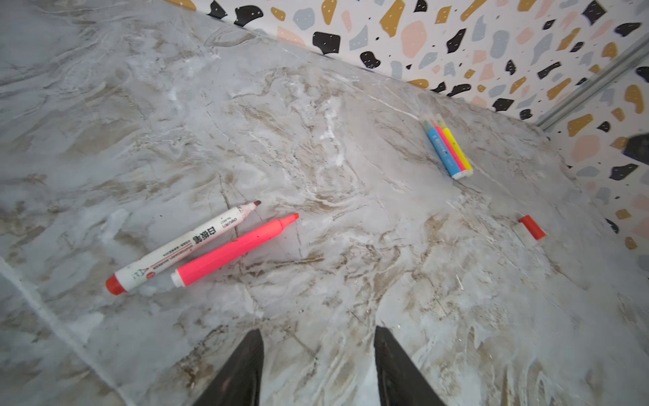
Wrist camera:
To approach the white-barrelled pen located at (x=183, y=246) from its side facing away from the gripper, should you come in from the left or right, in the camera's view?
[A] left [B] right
A
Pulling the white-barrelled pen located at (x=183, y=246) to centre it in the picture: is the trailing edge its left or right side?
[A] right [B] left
B
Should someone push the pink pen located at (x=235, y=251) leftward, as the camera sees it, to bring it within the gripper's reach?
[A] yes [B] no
B
